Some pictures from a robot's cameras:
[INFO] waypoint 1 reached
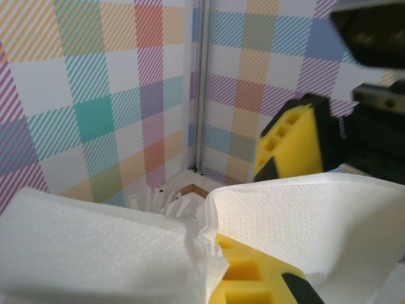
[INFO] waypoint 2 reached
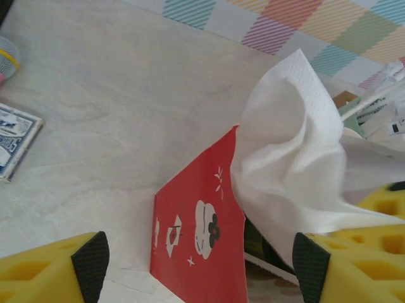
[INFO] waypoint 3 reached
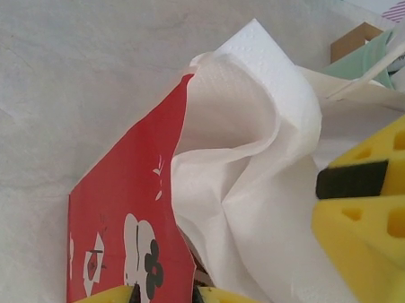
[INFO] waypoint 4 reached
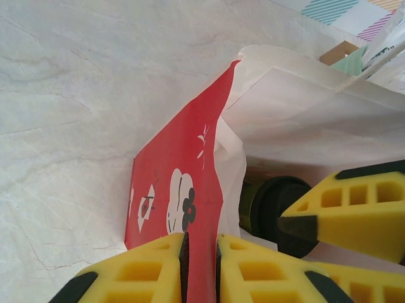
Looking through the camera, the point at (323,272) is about 6 centimetres away.
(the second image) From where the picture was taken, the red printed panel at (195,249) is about 19 centimetres away.
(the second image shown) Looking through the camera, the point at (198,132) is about 43 centimetres away.
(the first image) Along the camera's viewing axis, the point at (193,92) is 81 centimetres out.
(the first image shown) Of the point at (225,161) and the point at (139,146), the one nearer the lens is the point at (139,146).
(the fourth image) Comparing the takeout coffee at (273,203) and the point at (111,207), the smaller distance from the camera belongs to the takeout coffee at (273,203).
